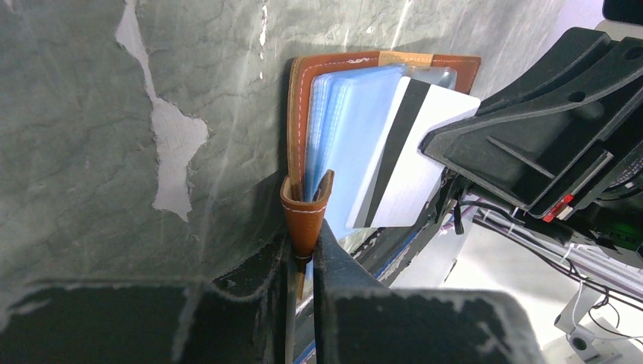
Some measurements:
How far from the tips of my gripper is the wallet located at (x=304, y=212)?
around 39 millimeters
